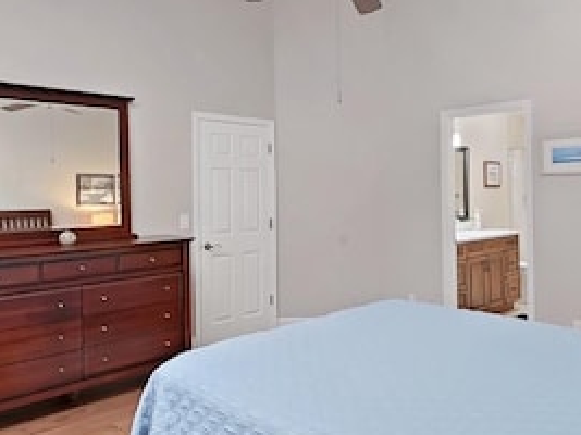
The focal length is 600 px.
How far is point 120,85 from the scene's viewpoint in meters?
4.47

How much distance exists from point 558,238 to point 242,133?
270 centimetres

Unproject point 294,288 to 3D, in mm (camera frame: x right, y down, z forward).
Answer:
(78, 621, 5449)

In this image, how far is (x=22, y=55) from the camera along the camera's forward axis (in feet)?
13.2

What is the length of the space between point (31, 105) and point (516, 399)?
3.58 metres

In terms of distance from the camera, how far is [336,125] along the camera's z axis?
17.0 feet

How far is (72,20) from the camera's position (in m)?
4.22

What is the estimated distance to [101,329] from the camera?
156 inches

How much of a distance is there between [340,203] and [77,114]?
2.22 metres

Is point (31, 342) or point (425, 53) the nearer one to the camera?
point (31, 342)

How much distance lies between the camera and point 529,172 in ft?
13.0

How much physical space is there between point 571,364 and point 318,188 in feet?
11.2

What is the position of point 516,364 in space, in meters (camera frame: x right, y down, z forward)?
(0.81, 0.51, 2.08)

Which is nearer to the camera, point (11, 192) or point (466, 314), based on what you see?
point (466, 314)

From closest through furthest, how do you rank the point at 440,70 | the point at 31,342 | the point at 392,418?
the point at 392,418 → the point at 31,342 → the point at 440,70

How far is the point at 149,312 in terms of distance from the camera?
164 inches

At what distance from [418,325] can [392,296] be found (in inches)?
91.1

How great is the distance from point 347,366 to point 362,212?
3.06 meters

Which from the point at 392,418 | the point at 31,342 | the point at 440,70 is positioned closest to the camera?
the point at 392,418

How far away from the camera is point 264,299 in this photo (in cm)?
542

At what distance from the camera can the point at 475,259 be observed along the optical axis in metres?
5.40

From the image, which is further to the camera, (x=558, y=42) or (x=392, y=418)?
(x=558, y=42)

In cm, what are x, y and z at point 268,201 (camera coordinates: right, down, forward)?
(-16, -16, 539)
